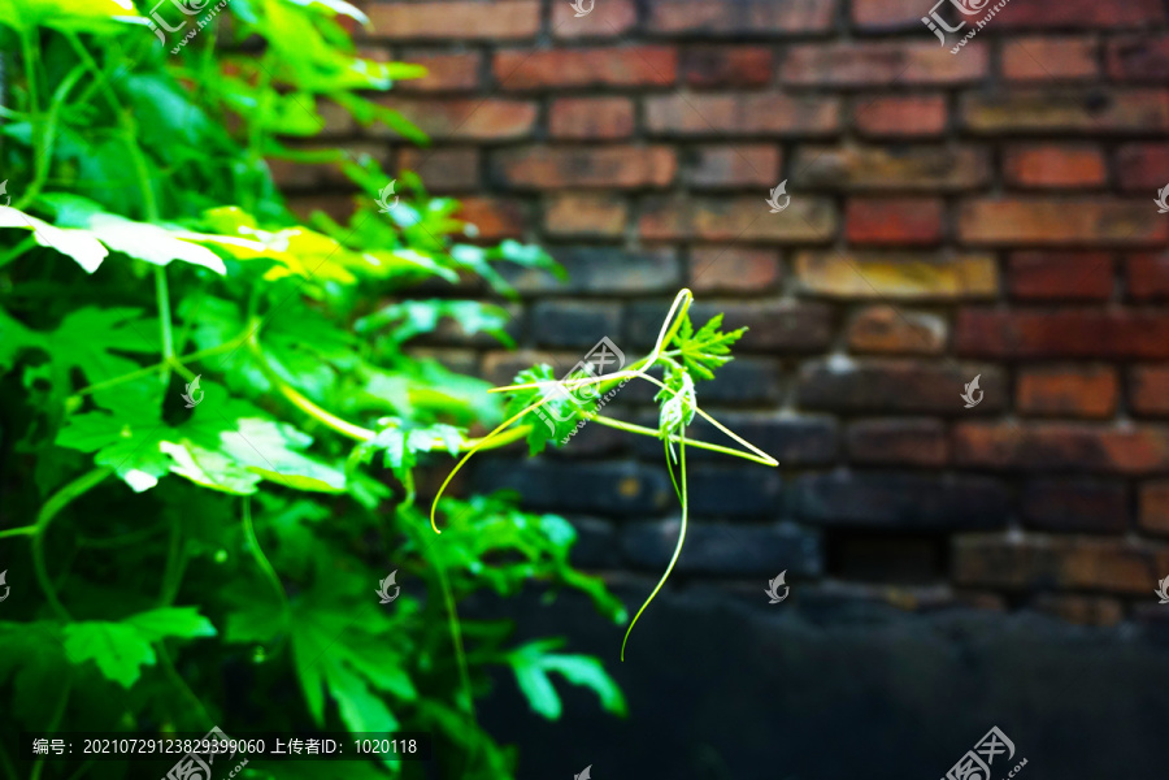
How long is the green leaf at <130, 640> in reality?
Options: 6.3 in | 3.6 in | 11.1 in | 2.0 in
3.6 in
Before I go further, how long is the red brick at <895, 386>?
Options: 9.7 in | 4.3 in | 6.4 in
9.7 in
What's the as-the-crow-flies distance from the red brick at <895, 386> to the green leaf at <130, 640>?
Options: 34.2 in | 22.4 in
34.2 in
